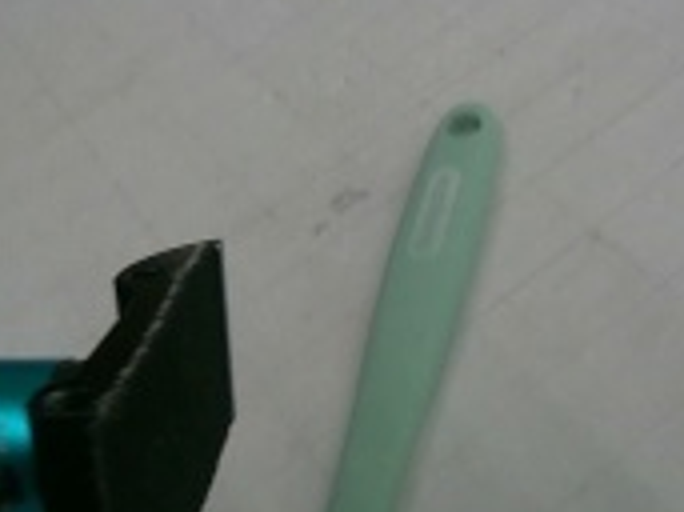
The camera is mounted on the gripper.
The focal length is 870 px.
Q1. Assess if pixel (x=262, y=54) is at a larger distance from the camera than the silicone spatula at (x=406, y=390).
A1. Yes

Q2. Distance from camera to pixel (x=82, y=282) minus distance to pixel (x=378, y=358): what is it? (Unit: centimetres) No need to be exact.
A2. 4

Q3. What distance is there between the silicone spatula at (x=406, y=390) and pixel (x=262, y=54)? (Unit: centimetres) No need to be exact.
A3. 12

Q4. How far is pixel (x=238, y=118) to pixel (x=82, y=334)? (Unit: centimetres) No need to be exact.
A4. 7

Q5. How much farther into the scene does pixel (x=82, y=334) lie than pixel (x=594, y=506)? (Unit: centimetres) No need to be exact.
A5. 6

Q6. How far into the scene is pixel (x=382, y=434), counting from the camera? (Unit: centimetres) No need to be exact.
A6. 16

